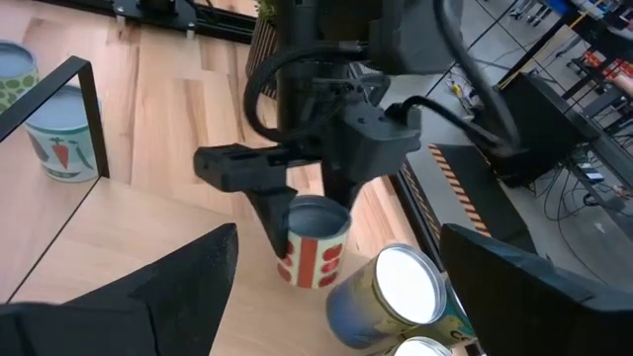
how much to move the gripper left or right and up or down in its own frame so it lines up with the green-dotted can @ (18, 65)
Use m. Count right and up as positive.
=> (-0.334, 0.051)
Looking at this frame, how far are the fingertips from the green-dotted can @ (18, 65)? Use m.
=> 0.434
